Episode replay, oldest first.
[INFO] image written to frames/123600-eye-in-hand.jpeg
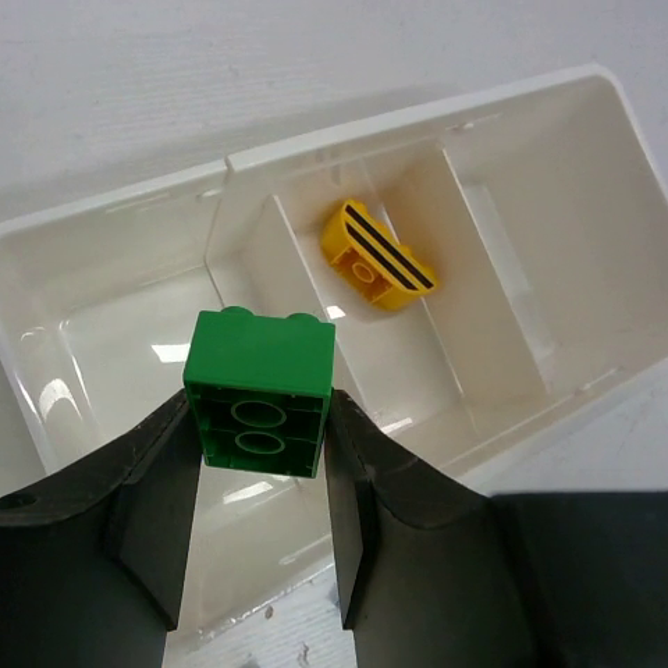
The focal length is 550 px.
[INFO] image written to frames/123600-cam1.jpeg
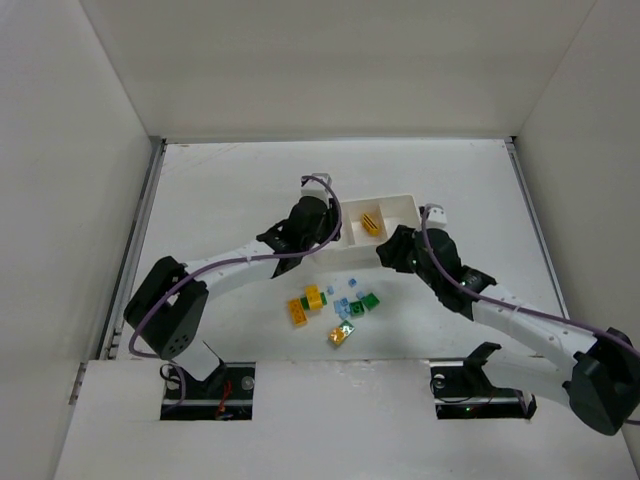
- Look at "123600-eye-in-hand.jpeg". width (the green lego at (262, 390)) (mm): 32
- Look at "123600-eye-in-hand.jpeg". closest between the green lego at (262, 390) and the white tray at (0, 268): green lego
